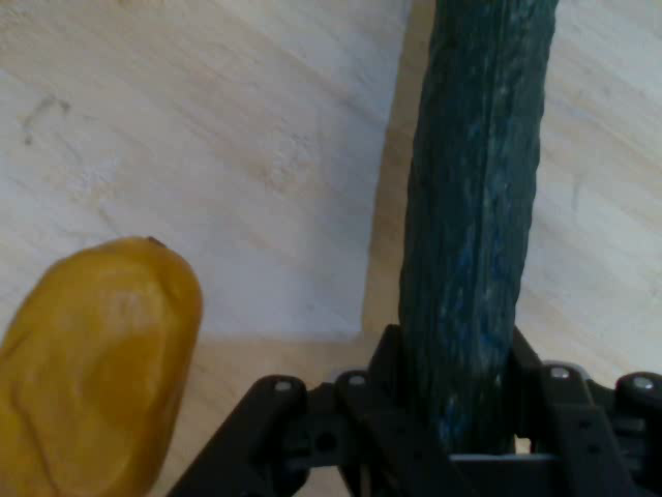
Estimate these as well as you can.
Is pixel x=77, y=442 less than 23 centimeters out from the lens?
Yes

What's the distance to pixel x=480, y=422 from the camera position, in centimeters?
~14.7 centimeters

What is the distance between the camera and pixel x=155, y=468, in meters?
~0.186 meters

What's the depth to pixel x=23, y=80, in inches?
~9.4 inches

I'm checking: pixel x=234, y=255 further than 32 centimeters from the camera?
No

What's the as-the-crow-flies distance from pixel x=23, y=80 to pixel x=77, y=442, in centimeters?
~14.2 centimeters

